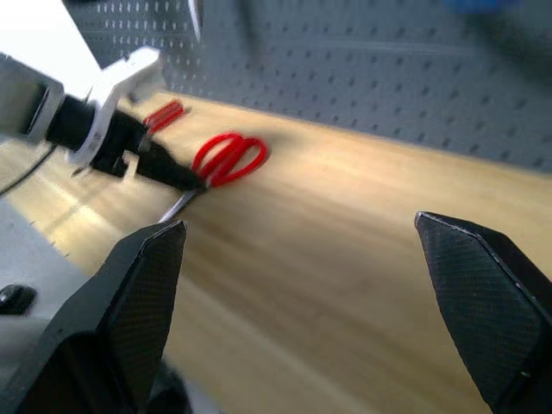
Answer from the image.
viewer distance to pixel (311, 380)	8.3 inches
depth order pixel (122, 284) vs pixel (392, 377) - farther	pixel (392, 377)
farther-by pixel (206, 113) vs pixel (410, 384)	12.0 inches
pixel (478, 294) camera range	2.9 inches
